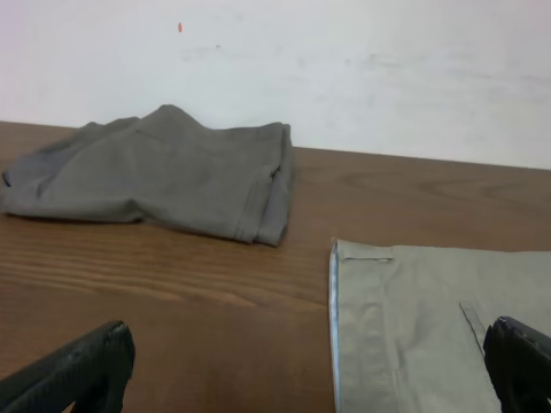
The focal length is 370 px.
Measure the straight-line distance from the white back wall at [400, 69] to the spot at [482, 262].
Around 29.8 centimeters, point to point.
Would you say the spot at [400, 358] is behind the spot at [439, 209], depth-wise, from the camera's view? (yes/no)
No
Tell me the distance from the viewpoint to the white back wall at [400, 69].
Maybe 52.0 centimeters.
hey which is further back, the spot at [482, 262] or the spot at [164, 79]
The spot at [164, 79], it's more distant.
In this picture, how far from the camera is the spot at [253, 176]?
42.5 centimeters or so.
Could you check if the spot at [217, 140] is closer to the camera than 20 centimeters? (yes/no)
No
What depth does the camera see the spot at [202, 395] at?
Approximately 25.3 centimeters.
